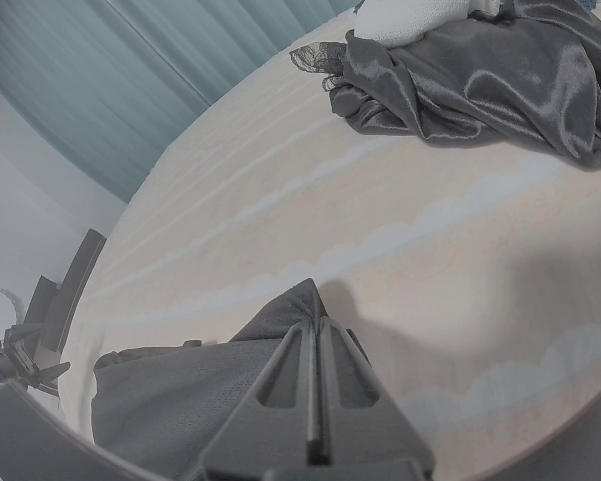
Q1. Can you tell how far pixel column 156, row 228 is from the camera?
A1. 14.6 inches

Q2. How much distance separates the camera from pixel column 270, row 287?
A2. 5.5 inches

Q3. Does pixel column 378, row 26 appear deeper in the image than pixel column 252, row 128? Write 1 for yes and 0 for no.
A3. 0

